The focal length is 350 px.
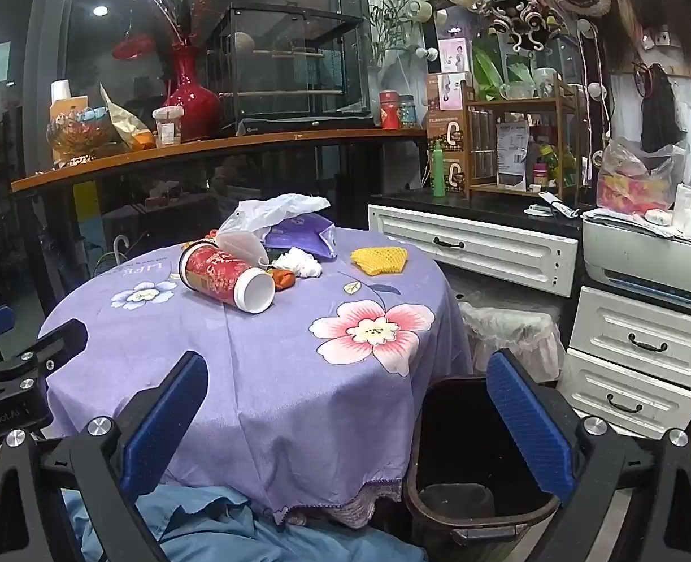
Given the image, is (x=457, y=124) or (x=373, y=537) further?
(x=457, y=124)

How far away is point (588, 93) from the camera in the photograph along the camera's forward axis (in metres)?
0.750

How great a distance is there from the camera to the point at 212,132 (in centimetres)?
113.6

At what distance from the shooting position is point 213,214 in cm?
220.4

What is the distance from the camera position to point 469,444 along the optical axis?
0.598 meters

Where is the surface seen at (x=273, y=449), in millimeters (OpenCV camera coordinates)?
(-67, 160, 297)

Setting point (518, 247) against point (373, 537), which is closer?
point (373, 537)

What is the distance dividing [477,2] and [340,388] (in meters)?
1.423

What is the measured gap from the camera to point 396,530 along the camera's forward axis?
391mm

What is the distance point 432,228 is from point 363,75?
931mm

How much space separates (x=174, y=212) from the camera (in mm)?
1888

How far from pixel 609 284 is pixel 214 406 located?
809 mm

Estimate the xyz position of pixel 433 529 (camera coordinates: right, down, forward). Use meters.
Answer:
(0.101, 0.292, 0.320)

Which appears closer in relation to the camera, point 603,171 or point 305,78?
point 603,171

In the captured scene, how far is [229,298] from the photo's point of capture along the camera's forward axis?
0.480 meters

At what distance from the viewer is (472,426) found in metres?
0.582

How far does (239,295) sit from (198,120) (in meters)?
0.932

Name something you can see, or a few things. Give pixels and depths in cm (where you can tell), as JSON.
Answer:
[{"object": "crumpled white tissue", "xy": [304, 262], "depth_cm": 61.4}, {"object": "dark bin", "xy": [476, 483], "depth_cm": 63.6}, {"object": "purple pouch", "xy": [301, 234], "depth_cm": 67.3}, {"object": "yellow foam net", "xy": [380, 259]}, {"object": "printer", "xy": [663, 262]}, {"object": "white cap", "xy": [255, 292], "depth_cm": 47.8}]
